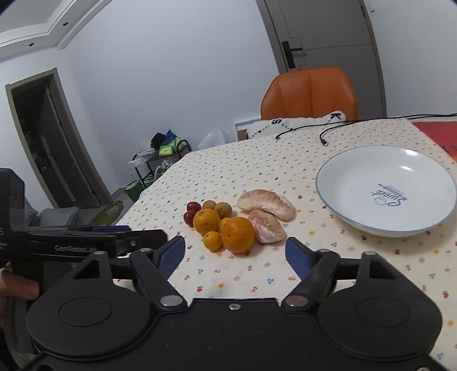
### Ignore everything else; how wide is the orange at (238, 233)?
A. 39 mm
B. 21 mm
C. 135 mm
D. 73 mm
A.

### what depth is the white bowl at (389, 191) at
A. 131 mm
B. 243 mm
B.

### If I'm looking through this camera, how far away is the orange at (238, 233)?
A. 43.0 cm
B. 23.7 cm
B.

